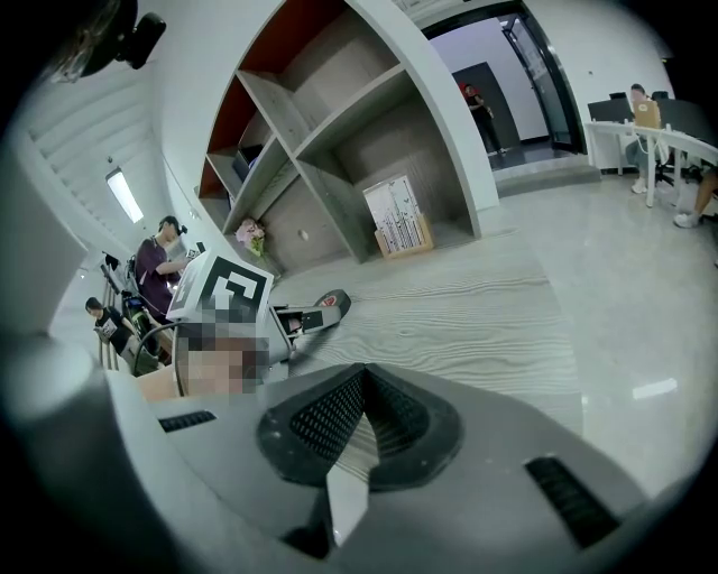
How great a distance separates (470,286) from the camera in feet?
0.585

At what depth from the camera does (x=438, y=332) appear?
15.6 cm

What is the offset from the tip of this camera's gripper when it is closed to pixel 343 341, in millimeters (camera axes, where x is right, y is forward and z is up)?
(-20, 108, -25)

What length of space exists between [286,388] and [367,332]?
0.143 metres

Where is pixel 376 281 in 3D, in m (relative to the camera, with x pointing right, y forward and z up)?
(0.021, 0.293, 0.000)

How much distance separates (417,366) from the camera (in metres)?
0.140

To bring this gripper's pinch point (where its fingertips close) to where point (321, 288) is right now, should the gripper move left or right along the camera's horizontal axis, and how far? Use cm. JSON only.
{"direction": "left", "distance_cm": 9.6}

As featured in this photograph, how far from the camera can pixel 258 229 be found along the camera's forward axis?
62.9 centimetres

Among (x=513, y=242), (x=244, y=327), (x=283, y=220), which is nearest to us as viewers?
(x=244, y=327)

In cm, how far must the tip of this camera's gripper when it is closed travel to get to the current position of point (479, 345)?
10.6

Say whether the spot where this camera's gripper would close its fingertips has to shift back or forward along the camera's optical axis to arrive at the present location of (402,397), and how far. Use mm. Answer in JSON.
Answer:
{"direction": "back", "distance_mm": 35}

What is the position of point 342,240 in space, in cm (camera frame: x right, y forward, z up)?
(-4.8, 36.4, 9.1)

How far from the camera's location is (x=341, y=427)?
0.250 ft

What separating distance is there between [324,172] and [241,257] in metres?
0.607

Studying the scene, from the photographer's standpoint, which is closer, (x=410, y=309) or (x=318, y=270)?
(x=410, y=309)

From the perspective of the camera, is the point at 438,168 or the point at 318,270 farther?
the point at 318,270

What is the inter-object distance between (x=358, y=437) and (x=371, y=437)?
0.012m

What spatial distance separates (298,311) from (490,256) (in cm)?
25.3

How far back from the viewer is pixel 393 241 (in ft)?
1.059

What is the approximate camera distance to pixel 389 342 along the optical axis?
6.98 inches

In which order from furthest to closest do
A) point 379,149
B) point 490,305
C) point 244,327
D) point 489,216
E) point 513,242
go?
point 379,149, point 489,216, point 513,242, point 490,305, point 244,327

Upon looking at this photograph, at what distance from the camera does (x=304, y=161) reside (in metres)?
0.289

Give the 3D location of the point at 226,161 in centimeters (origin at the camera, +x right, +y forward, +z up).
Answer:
(-45.4, 39.3, 39.4)

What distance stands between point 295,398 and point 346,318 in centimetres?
18.9

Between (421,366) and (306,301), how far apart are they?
0.308 meters

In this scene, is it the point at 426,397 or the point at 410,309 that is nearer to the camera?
the point at 426,397

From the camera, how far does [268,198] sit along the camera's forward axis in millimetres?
529
